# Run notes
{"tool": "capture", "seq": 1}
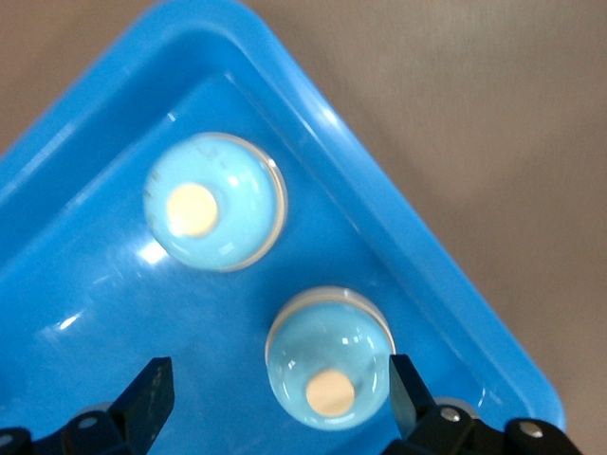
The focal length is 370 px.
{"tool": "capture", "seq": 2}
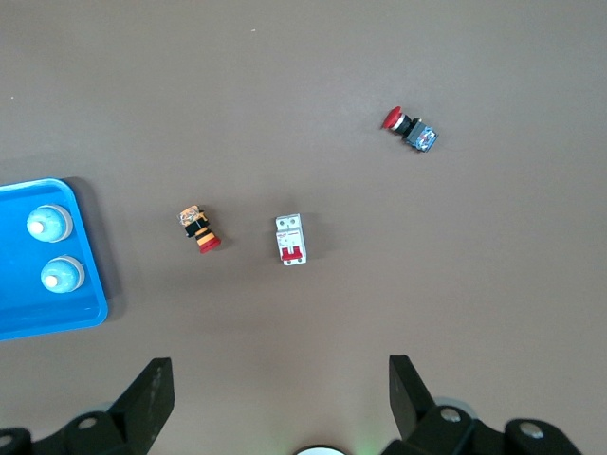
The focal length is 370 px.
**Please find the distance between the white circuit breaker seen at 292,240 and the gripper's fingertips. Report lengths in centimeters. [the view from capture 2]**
39.7 centimeters

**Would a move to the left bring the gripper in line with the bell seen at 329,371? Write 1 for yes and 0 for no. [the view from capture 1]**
0

